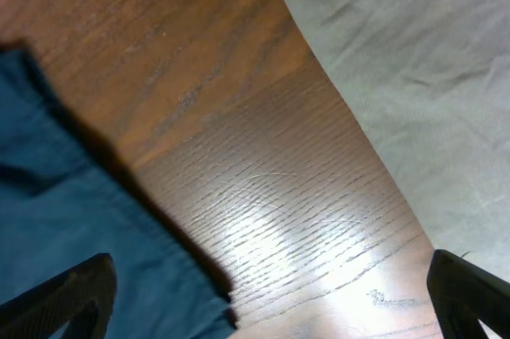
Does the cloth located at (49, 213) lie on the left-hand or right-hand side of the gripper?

left

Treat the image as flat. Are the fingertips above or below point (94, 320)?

above

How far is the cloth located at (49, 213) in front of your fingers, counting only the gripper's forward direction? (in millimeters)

roughly 125 mm

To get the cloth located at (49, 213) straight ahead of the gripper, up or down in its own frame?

down

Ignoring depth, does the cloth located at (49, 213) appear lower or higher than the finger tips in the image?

higher

